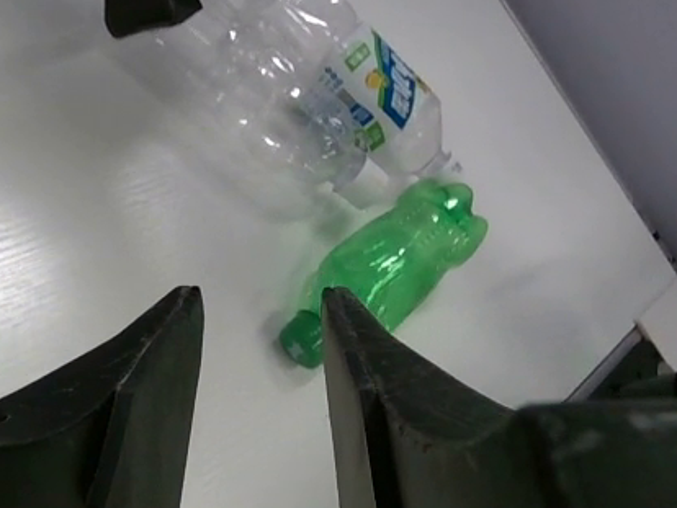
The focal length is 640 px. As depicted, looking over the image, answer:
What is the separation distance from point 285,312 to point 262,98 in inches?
6.14

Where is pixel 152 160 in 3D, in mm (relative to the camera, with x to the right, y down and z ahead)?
(-111, -55, 371)

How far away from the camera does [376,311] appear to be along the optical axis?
0.383m

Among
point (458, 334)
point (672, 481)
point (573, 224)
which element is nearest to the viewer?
point (672, 481)

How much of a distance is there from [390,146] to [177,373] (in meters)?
0.338

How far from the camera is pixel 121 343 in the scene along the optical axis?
0.103 metres

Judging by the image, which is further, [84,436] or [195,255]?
[195,255]

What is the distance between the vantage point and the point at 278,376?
367 mm

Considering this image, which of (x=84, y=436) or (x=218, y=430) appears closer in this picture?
(x=84, y=436)

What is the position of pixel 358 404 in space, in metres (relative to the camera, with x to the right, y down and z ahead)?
(0.002, 0.019, 0.082)

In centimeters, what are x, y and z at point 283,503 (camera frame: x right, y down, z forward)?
(-2.9, 13.1, 33.9)

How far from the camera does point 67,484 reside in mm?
60

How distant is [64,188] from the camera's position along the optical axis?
1.087 feet

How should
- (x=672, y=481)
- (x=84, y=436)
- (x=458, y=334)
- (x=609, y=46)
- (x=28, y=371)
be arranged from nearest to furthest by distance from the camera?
(x=672, y=481)
(x=84, y=436)
(x=28, y=371)
(x=458, y=334)
(x=609, y=46)

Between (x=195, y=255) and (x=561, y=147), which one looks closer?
(x=195, y=255)

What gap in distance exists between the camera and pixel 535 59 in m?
0.704

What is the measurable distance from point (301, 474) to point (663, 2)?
604 mm

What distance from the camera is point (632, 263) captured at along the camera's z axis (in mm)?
647

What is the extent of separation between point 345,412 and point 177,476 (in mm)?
43

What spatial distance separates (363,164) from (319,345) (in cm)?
12.3

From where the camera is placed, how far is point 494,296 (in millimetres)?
507

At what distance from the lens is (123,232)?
13.48 inches

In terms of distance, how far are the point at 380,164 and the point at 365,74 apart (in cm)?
6.3
